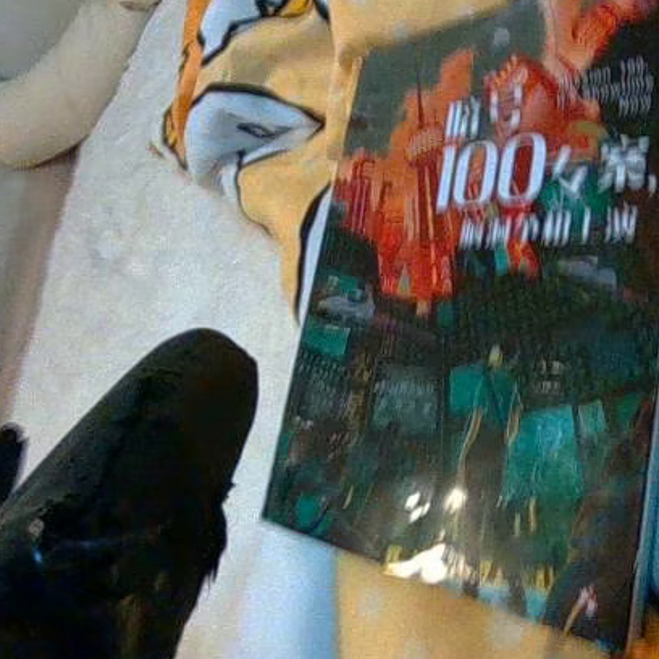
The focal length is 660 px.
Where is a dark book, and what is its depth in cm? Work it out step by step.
Position in the image: (478, 386)
Edge pixels: (450, 586), (521, 4)
Span in the image = sqrt((521 - 450)^2 + (586 - 4)^2) = 586 px
Actual span ≈ 19.7 cm
Distance = focal length * actual span / span in the image = 660 * 19.7 / 586 = 22.2 cm
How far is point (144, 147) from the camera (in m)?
0.90
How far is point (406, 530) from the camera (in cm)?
21.1
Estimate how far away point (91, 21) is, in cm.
123.6
